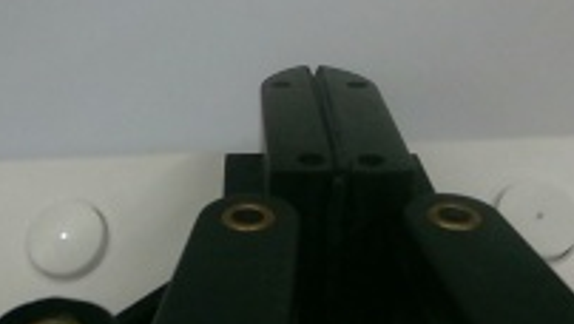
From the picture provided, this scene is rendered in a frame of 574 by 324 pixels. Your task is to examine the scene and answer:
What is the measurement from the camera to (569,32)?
166mm

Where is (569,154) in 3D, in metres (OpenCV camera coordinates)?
(0.054, -0.001, 0.120)

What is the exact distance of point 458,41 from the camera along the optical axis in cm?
16.7

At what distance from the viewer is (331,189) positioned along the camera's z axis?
0.084m

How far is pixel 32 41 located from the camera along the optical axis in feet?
0.568

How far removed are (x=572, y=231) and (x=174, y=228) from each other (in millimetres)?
72

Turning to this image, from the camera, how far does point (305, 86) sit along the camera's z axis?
107mm

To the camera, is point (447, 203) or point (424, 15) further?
point (424, 15)

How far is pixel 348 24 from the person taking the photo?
0.171 m

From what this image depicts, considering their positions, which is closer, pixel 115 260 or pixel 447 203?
pixel 447 203

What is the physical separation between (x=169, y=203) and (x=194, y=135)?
1.83 inches

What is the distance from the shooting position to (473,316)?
6.1 cm

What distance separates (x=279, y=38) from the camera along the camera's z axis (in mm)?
170

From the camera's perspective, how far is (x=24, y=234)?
11.4 cm

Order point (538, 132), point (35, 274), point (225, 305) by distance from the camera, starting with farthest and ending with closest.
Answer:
point (538, 132) → point (35, 274) → point (225, 305)

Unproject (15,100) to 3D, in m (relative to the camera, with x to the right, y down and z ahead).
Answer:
(-0.074, -0.017, 0.166)

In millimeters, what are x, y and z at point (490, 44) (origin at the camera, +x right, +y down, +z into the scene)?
(54, -32, 166)

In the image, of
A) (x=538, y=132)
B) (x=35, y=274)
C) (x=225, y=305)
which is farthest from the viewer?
(x=538, y=132)

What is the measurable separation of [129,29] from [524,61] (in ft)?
0.355

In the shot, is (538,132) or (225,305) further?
(538,132)

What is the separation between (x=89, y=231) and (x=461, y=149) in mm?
72

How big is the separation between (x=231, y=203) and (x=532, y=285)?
3.6cm

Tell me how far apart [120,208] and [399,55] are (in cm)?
8.8
